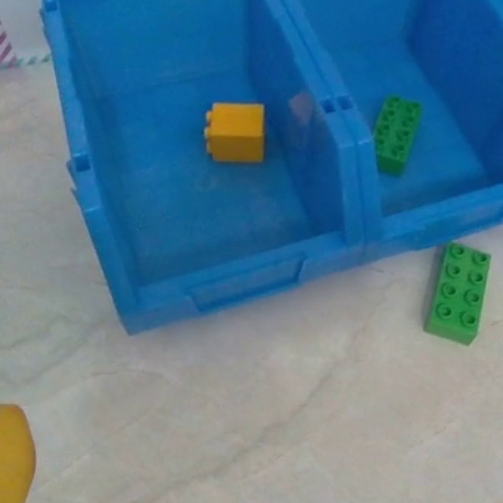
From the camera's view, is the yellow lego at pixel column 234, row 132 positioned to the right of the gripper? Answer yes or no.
no
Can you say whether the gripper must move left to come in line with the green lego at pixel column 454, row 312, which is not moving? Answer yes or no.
no
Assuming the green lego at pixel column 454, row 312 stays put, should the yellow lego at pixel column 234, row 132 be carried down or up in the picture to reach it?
down
